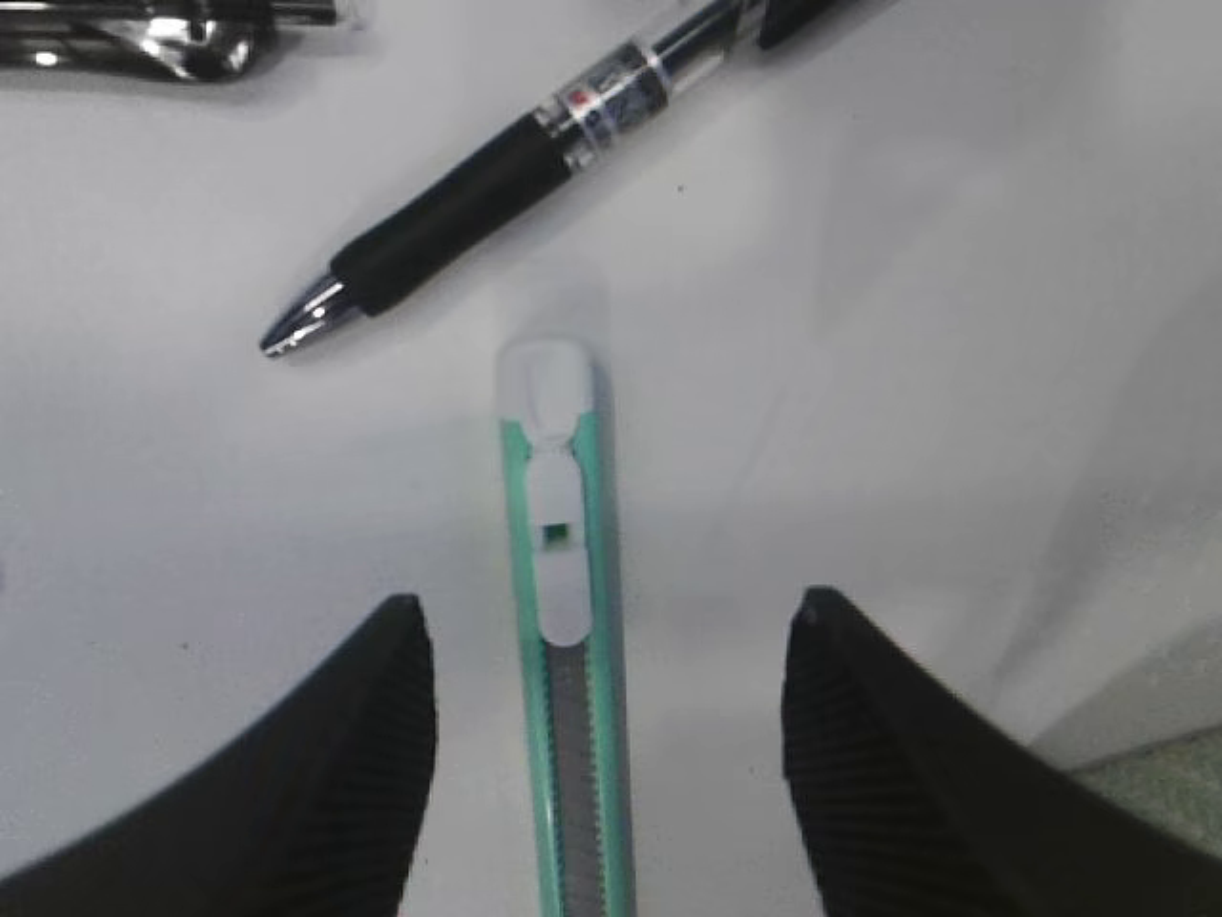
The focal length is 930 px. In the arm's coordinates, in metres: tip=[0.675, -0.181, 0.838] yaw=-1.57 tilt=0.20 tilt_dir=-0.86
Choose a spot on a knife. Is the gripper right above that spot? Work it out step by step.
Knife: at (571, 726)
Spot straight below the gripper: (572, 522)
Gap right in the picture ≈ 0.000 m
Gap up in the picture ≈ -0.038 m
Picture right, in the arm's axes = (cos(yaw), sin(yaw)) = (cos(-1.57), sin(-1.57)) = (0.001, -1.000)
Picture up, in the arm's axes = (-sin(yaw), cos(yaw)) = (1.000, 0.001)
Move = gap right · picture right + gap up · picture up = 0.000 · (0.001, -1.000) + (-0.038) · (1.000, 0.001) = (-0.038, 0.000) m
New position = tip + move = (0.675, -0.181) + (-0.038, 0.000) = (0.637, -0.181) m
Length of the move = √((-0.038)² + 0.000²) = 0.038 m
Lined up (within 0.02 m)? 0.038 ≥ 0.02, so no
